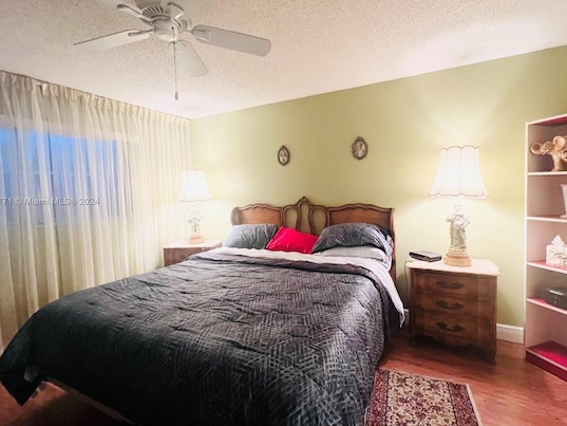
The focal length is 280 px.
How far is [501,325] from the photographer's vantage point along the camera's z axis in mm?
2314

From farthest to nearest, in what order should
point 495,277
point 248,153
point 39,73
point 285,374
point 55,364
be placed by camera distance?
point 248,153 > point 39,73 > point 495,277 > point 55,364 > point 285,374

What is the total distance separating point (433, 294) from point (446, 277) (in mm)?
170

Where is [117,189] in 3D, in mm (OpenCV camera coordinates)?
(-1820, -268, 3240)

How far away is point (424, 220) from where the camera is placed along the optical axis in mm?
2582

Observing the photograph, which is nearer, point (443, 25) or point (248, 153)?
point (443, 25)

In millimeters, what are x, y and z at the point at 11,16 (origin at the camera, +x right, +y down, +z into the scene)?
(-1559, -1137, 1684)

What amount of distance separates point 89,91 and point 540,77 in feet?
13.3

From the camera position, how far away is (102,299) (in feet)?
5.85

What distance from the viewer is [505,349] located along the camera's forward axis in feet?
7.15

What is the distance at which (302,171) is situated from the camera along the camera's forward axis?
321cm

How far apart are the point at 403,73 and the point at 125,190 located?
3.19 metres

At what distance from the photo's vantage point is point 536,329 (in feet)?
6.69

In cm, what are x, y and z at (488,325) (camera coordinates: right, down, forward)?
(150, 81, 198)

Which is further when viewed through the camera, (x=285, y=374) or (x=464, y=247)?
(x=464, y=247)

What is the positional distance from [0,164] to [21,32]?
1.10 metres

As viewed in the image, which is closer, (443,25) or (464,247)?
(443,25)

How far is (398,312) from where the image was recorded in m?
2.07

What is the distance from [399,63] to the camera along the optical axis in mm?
2277

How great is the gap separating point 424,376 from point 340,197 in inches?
68.4

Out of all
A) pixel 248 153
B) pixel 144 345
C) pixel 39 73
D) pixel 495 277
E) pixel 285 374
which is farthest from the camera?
pixel 248 153

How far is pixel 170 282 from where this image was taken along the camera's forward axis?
6.78 feet

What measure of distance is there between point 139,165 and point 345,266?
274cm
